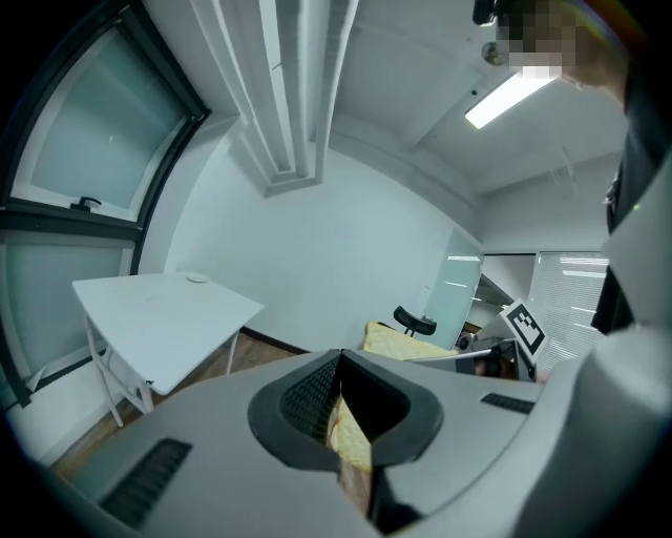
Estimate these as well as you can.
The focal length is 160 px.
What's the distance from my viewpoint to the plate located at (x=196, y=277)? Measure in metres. Approx. 0.819 metres.
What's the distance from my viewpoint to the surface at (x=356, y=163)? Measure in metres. Approx. 1.758 metres.
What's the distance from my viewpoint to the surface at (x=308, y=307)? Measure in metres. Approx. 1.745 metres.
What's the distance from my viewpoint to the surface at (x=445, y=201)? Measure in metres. Approx. 2.026 metres.
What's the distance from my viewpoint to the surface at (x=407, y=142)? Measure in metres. Approx. 1.813 metres.
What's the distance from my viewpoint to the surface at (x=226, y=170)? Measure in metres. Approx. 0.863 metres.
